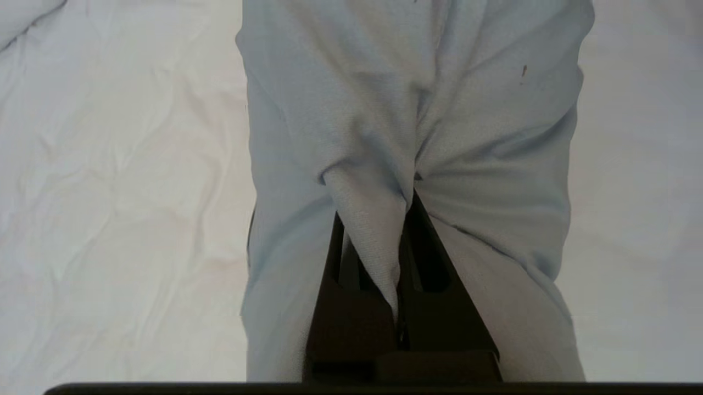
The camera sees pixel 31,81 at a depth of 31.3 inches.
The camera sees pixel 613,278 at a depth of 14.3 inches.
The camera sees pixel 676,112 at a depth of 15.1 inches.
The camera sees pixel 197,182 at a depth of 22.5 inches.
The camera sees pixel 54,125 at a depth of 28.9 inches.
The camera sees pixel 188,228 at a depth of 21.9 inches.
